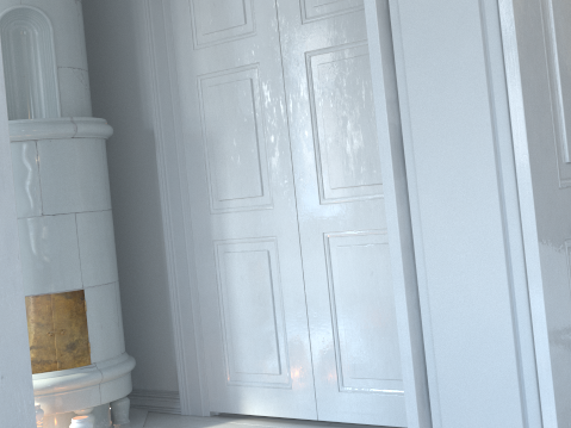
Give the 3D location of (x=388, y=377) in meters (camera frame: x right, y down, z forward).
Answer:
(0.39, 0.62, 4.02)

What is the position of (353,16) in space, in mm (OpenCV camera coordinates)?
(259, -753, 3991)

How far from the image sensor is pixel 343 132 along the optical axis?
160 inches

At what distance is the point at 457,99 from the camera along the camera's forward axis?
236 cm

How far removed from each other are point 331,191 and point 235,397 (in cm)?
105

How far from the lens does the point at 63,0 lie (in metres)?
4.50

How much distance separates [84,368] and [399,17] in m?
2.49

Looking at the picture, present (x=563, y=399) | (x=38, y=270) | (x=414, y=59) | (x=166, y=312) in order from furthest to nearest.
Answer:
(x=166, y=312), (x=38, y=270), (x=414, y=59), (x=563, y=399)

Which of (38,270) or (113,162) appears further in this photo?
(113,162)

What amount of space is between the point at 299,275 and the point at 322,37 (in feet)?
3.15

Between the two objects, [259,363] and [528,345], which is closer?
[528,345]

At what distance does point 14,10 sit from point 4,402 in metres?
3.40

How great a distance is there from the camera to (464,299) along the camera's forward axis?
94.2 inches

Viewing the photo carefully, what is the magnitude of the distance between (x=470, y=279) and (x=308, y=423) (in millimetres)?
2110

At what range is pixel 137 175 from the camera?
4969mm

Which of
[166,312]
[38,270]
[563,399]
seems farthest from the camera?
[166,312]

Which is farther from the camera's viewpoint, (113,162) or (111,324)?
(113,162)

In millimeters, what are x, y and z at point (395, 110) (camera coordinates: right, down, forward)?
(261, -247, 2503)

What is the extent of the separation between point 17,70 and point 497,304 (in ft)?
9.14

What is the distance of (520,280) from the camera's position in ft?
7.57

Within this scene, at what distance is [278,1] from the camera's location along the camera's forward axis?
13.9 ft

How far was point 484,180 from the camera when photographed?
233 cm

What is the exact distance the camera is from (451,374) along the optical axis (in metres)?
2.43
